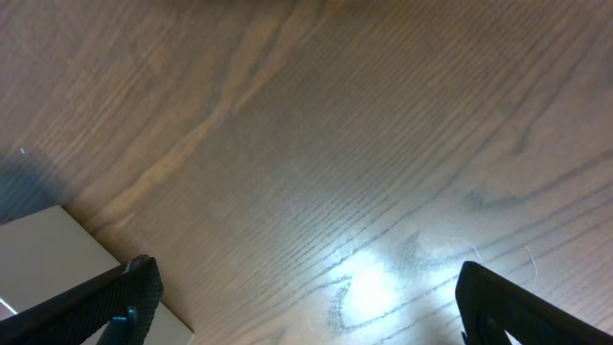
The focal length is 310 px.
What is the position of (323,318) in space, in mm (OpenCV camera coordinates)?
(19, 142, 298)

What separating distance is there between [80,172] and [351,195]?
0.837ft

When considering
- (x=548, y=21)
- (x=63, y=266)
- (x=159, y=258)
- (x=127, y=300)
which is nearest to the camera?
(x=127, y=300)

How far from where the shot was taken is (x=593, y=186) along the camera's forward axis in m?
0.24

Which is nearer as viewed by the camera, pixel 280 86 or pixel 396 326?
pixel 280 86

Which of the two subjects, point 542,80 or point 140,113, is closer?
point 542,80

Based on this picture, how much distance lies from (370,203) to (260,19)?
0.577 feet

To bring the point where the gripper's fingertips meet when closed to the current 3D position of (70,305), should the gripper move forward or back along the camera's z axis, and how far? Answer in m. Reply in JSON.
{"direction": "back", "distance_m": 0.028}

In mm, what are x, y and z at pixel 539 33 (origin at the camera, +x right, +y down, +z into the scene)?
(173, -101, 225)

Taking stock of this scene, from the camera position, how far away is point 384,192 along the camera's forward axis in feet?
0.87

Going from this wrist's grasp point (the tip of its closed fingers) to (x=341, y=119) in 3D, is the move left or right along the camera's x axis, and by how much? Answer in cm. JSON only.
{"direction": "right", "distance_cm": 3.1}

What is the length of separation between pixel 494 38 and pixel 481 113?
0.181 feet

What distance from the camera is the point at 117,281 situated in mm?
79

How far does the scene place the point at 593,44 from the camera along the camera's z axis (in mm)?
223

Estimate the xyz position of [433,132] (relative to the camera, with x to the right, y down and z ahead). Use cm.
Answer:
(10.4, -3.1, 24.9)

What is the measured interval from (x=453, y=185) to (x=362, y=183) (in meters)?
0.07

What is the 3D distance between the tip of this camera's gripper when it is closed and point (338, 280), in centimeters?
20.6

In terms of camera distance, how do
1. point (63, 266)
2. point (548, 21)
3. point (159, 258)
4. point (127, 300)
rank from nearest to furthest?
1. point (127, 300)
2. point (548, 21)
3. point (63, 266)
4. point (159, 258)

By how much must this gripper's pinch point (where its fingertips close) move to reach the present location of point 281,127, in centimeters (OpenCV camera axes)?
(-1.9, -7.1, 16.8)

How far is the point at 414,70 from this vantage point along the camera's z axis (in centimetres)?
24.1

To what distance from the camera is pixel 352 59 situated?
0.801 ft

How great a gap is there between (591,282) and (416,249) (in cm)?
14.7

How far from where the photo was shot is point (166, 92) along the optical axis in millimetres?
267

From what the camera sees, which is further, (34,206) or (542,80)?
(34,206)

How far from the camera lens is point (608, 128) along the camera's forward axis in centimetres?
23.4

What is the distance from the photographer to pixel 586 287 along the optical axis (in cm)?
26.2
